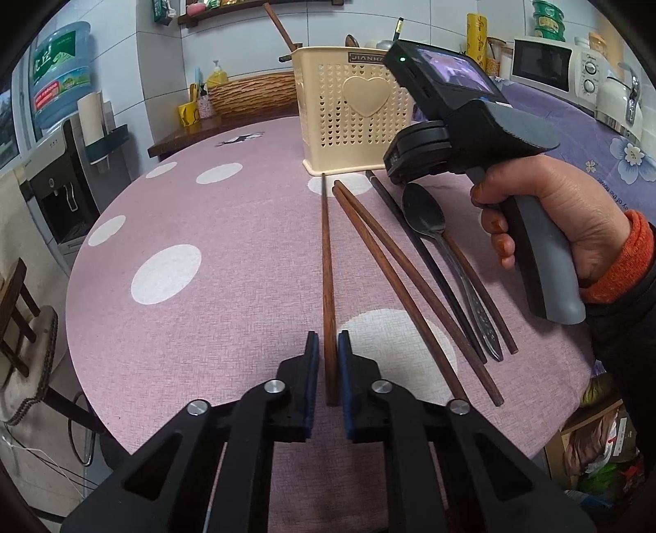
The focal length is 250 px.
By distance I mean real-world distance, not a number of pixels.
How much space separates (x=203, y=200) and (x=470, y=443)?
0.309 m

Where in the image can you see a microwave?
[545,61]

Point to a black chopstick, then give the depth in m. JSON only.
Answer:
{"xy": [410, 233], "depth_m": 0.193}

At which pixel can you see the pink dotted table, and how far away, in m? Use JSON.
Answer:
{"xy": [205, 246], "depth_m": 0.197}

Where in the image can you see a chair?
(24, 340)

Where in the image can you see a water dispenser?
(64, 126)

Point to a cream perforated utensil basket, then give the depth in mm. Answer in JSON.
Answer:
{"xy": [352, 123], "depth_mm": 245}

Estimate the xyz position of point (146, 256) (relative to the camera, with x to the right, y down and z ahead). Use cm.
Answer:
(-17.3, -1.7, 19.3)

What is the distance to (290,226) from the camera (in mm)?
210

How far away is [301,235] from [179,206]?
0.175 metres

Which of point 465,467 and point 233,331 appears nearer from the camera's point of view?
point 465,467

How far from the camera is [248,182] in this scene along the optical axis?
0.284m

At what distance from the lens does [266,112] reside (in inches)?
26.48

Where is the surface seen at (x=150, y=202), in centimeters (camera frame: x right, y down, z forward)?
(-25.0, -10.1, 27.7)

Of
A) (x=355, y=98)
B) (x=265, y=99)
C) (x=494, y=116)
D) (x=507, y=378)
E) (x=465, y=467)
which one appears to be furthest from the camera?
(x=265, y=99)

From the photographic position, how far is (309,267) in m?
0.174

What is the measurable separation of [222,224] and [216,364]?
141mm

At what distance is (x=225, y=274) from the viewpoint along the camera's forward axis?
172 mm

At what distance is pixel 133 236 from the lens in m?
0.220

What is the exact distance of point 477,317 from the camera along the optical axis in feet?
0.442

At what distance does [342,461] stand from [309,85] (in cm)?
29.8

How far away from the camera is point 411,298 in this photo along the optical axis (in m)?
0.151
